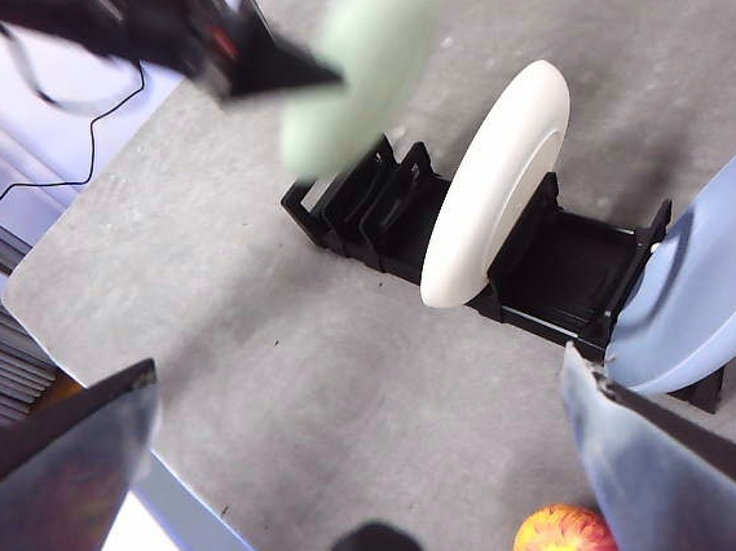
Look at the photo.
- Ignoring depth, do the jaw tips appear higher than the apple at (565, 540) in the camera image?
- yes
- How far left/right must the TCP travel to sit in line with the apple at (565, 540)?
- 1.8 cm to the right
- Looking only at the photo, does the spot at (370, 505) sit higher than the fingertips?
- no
